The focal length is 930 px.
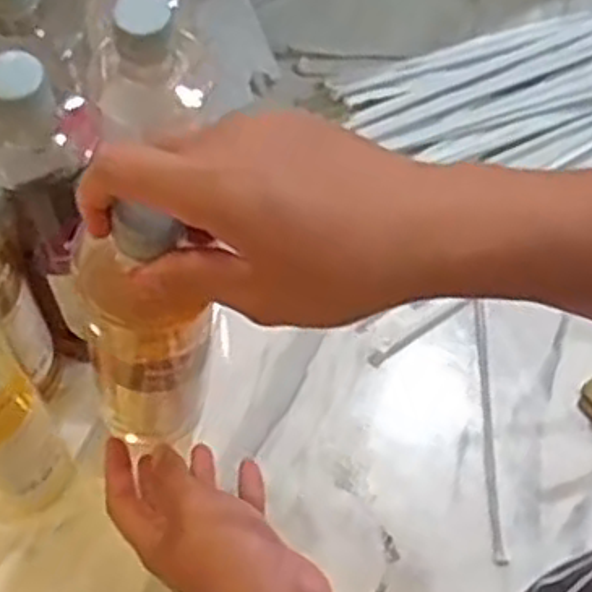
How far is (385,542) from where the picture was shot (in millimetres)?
624

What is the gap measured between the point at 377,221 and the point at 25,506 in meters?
0.376

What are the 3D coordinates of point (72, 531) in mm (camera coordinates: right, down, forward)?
(-150, 158, 608)

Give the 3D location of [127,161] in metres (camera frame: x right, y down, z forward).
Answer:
(-0.063, -0.050, 0.354)

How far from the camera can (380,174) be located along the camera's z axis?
357mm

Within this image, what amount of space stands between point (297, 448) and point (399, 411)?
7.9cm

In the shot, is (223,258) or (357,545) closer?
(223,258)

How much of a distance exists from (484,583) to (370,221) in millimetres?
355

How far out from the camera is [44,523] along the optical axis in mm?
607

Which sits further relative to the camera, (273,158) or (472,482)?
(472,482)

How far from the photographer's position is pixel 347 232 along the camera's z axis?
0.351 meters

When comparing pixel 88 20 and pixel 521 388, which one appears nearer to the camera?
pixel 88 20

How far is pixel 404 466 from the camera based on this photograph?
2.143 feet

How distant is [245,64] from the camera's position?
0.773 meters

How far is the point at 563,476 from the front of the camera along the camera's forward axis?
65.1 cm

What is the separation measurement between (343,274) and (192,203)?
0.204 ft

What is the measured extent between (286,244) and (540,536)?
376mm

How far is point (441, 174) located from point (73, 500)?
373 millimetres

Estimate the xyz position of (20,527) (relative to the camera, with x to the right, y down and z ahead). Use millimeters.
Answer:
(-185, 156, 607)

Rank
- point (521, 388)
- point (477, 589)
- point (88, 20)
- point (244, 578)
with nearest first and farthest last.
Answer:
point (244, 578) → point (88, 20) → point (477, 589) → point (521, 388)

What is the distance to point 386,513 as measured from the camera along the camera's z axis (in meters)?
0.636

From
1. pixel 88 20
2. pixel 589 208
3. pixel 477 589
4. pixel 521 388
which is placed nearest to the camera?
pixel 589 208

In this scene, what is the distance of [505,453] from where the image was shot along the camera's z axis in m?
0.659
